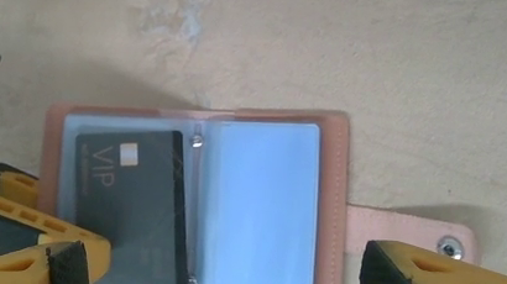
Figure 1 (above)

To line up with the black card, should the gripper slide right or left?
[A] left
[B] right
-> A
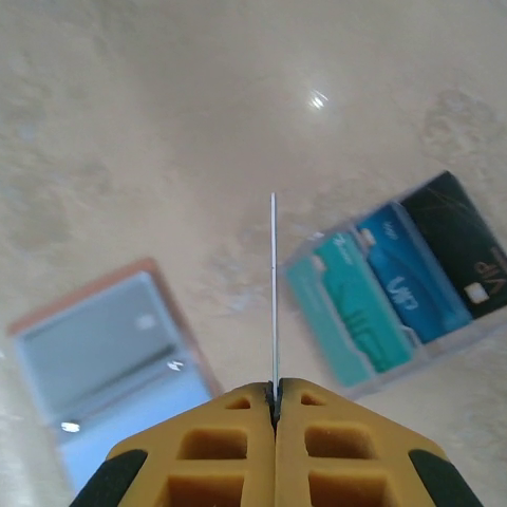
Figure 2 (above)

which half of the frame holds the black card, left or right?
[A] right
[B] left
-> A
